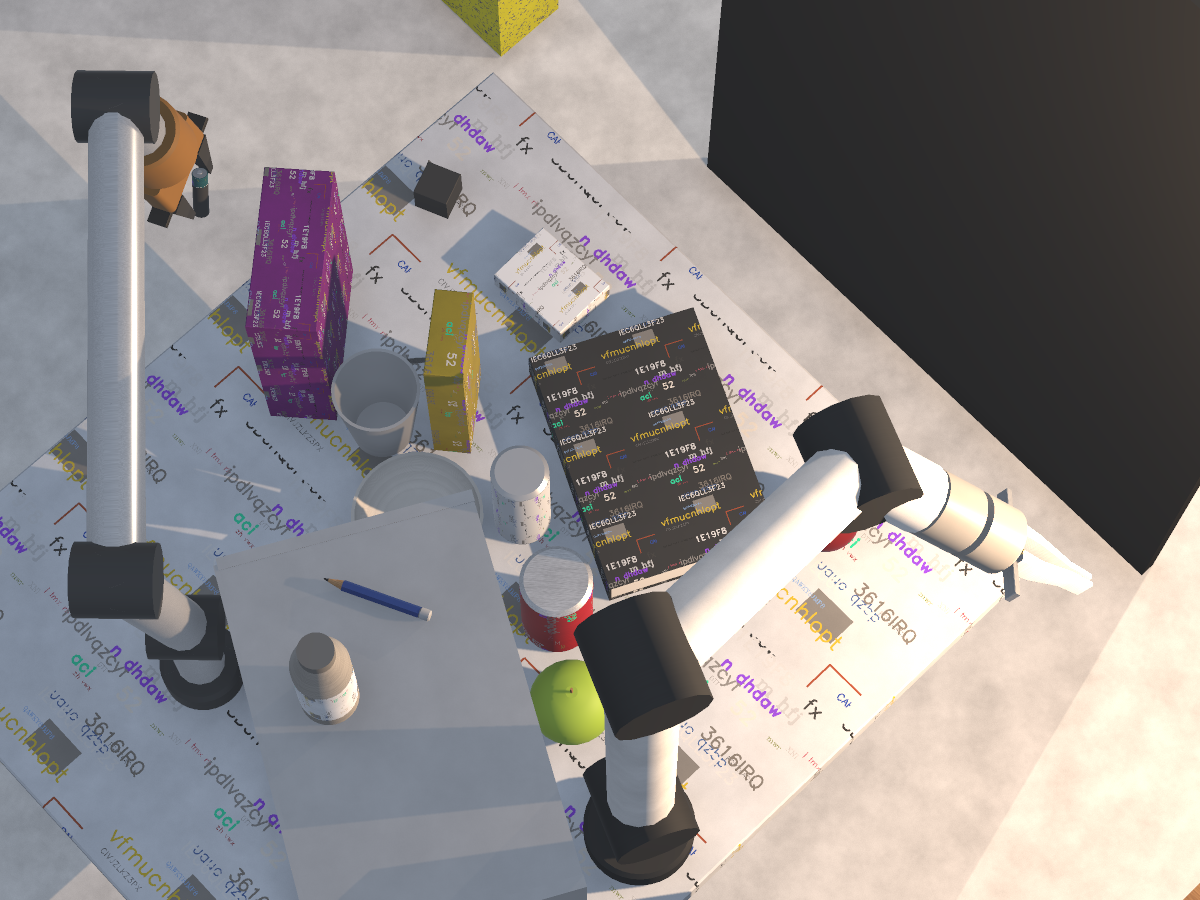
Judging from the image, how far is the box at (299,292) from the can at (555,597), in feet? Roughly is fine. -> 1
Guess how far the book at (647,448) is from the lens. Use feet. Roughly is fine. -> 9
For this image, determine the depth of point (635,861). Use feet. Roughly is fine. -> 8
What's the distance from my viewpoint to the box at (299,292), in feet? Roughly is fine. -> 9
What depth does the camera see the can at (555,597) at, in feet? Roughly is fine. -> 9
